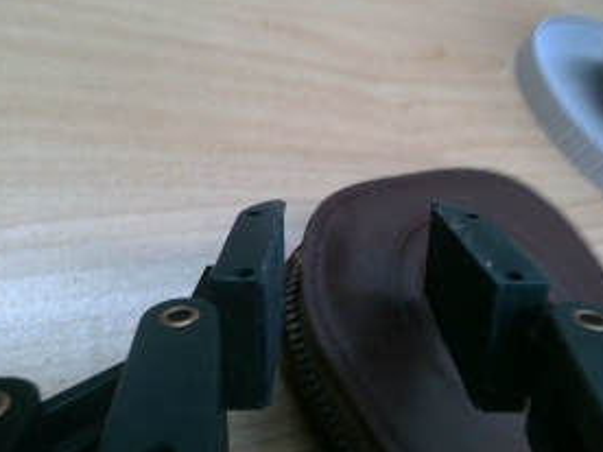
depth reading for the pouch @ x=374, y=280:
11.3 centimetres.
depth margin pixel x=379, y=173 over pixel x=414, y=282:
6.0 centimetres.
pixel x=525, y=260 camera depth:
7.8 centimetres.
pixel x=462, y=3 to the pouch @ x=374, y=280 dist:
24.4 centimetres.
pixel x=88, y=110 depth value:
15.4 centimetres.
